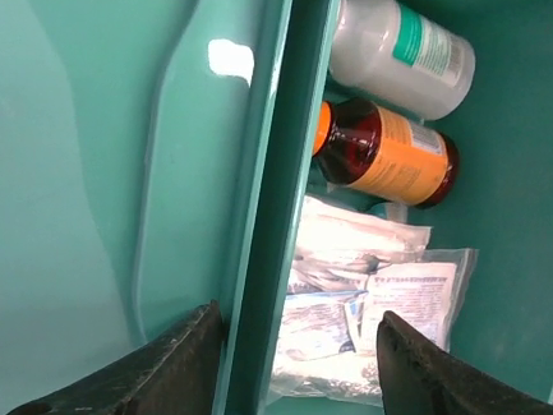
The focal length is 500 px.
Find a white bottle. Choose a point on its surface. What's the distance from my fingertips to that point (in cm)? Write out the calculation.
Where the fingertips would meet: pixel (296, 316), depth ≈ 14.9 cm
White bottle: pixel (392, 54), depth ≈ 22.8 cm
Ahead = object depth - fingertip depth = 22.8 - 14.9 = 7.9 cm
Right of the fingertips ≈ 4.3 cm
Down from the fingertips ≈ -10.9 cm
Straight-line distance = sqrt(ahead^2 + right^2 + down^2) = sqrt(7.9^2 + 4.3^2 + (-10.9)^2) = 14.1 cm
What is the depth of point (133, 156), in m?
0.15
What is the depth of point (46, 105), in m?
0.15
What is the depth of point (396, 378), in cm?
11.2
